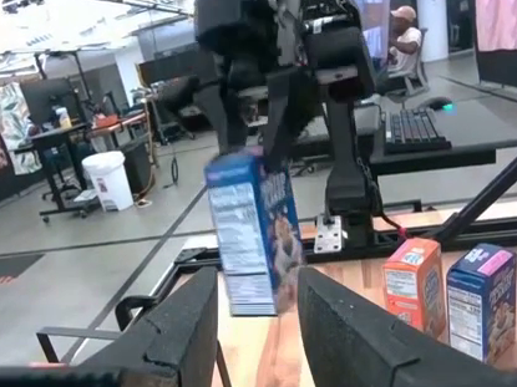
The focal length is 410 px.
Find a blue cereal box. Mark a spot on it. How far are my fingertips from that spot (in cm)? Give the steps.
Where the fingertips would meet: pixel (258, 284), depth ≈ 11.0 cm
Blue cereal box: pixel (482, 276), depth ≈ 42.0 cm
Ahead = object depth - fingertip depth = 42.0 - 11.0 = 31.0 cm
Right of the fingertips ≈ 26.4 cm
Down from the fingertips ≈ 4.7 cm
Straight-line distance = sqrt(ahead^2 + right^2 + down^2) = sqrt(31.0^2 + 26.4^2 + 4.7^2) = 41.0 cm
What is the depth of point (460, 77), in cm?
534.6
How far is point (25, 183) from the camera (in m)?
6.015
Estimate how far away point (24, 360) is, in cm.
220.8
